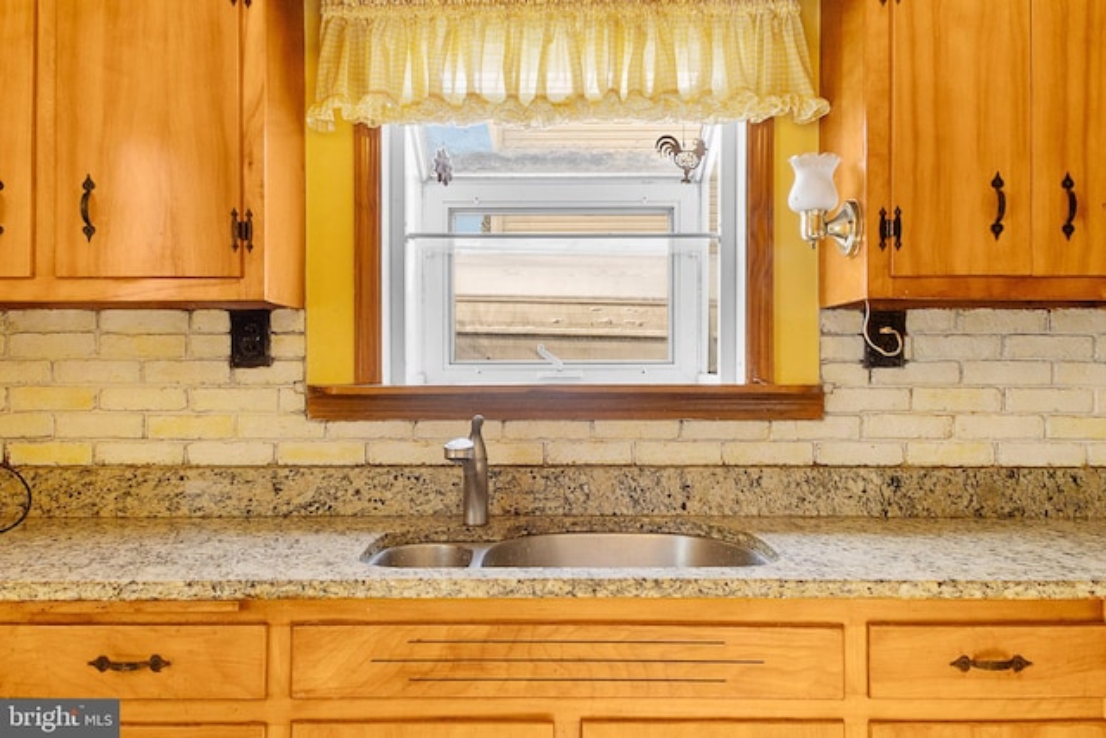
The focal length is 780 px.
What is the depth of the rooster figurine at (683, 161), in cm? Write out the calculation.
Opposite edges: (654, 148), (706, 148)
True size: about 14.1 cm
Size in the image = 706 - 654 = 52 px
Distance = focal length * true size / size in the image = 780 * 14.1 / 52 = 211.5 cm
